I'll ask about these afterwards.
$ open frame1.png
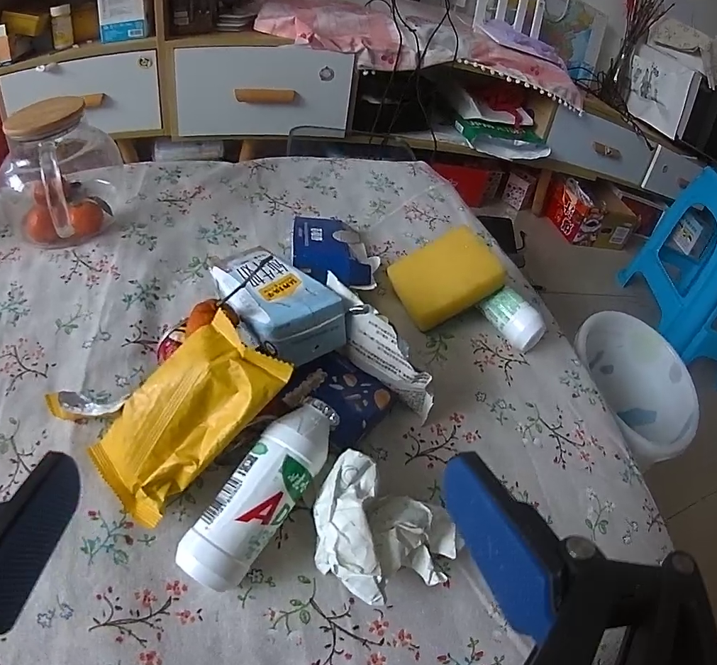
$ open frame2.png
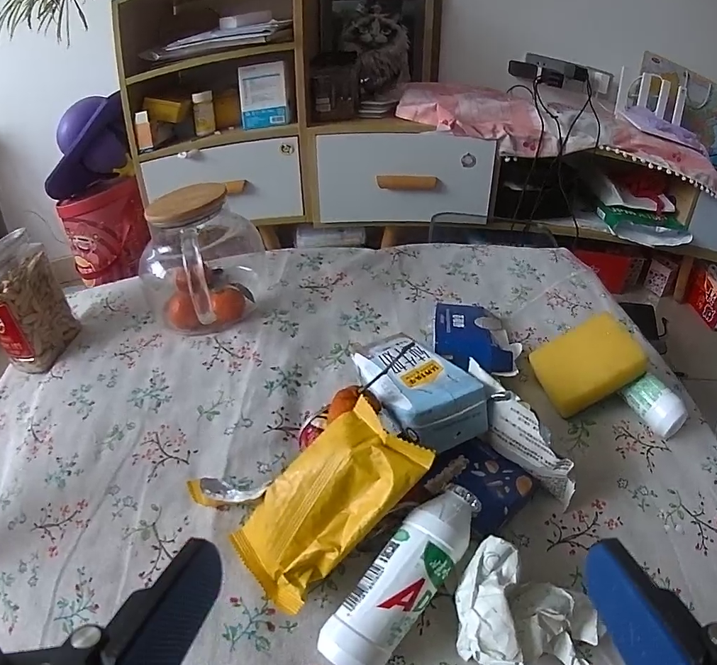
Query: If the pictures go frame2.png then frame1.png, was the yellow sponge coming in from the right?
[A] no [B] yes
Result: B
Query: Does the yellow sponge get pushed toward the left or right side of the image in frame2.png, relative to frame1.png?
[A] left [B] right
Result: B
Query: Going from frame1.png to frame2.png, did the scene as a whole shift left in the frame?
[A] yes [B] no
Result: B
